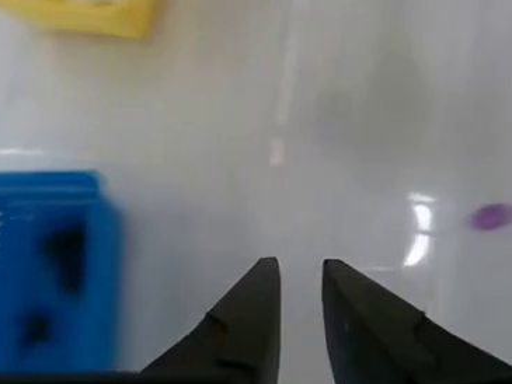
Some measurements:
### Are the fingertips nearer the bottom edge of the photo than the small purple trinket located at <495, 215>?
yes

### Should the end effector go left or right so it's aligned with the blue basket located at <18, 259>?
left

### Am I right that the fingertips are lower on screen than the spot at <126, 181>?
yes

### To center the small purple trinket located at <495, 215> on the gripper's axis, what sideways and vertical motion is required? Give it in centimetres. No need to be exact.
13 cm to the right, 5 cm down

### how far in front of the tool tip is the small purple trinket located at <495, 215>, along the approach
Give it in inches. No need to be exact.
approximately 6 in

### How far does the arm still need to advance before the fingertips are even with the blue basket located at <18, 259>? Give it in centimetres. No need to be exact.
approximately 18 cm

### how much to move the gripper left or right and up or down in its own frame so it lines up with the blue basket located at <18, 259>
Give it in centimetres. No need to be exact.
17 cm to the left, 9 cm down

